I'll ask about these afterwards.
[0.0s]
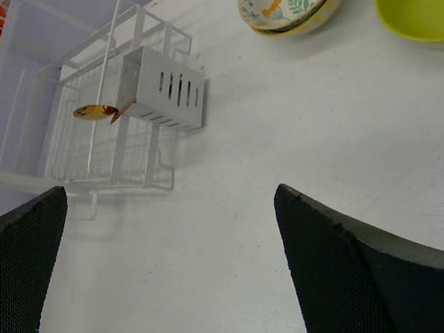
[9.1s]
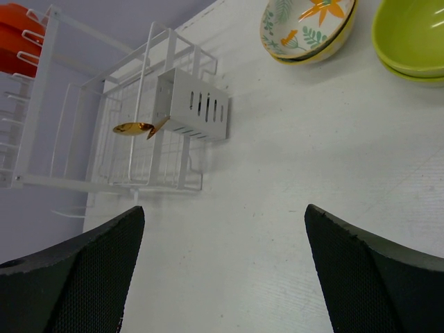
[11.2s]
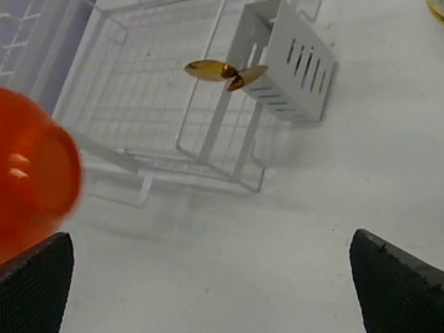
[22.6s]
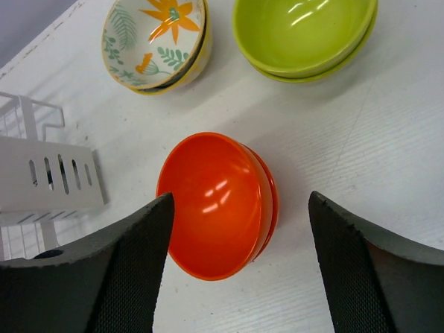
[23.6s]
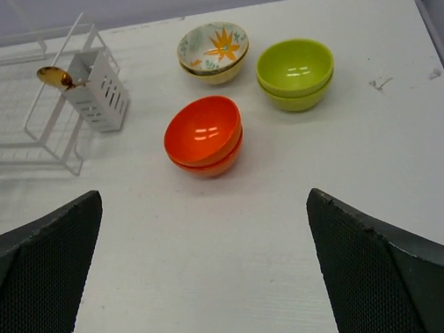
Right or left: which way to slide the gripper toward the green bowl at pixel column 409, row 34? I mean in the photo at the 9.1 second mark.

From what I can see, right.

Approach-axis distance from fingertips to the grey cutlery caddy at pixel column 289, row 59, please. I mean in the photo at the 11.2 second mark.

The grey cutlery caddy at pixel column 289, row 59: 303 millimeters.

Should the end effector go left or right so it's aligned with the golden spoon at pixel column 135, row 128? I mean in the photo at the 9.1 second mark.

From what I can see, left.

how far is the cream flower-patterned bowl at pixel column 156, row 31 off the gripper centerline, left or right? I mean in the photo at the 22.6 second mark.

Approximately 98 millimeters to the left.

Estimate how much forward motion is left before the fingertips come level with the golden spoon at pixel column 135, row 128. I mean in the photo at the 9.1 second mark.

179 millimeters ahead.

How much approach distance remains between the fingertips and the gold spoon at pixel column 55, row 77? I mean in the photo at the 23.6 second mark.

Estimated 281 millimeters.

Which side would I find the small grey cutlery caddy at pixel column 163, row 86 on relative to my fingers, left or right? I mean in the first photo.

My answer: left.

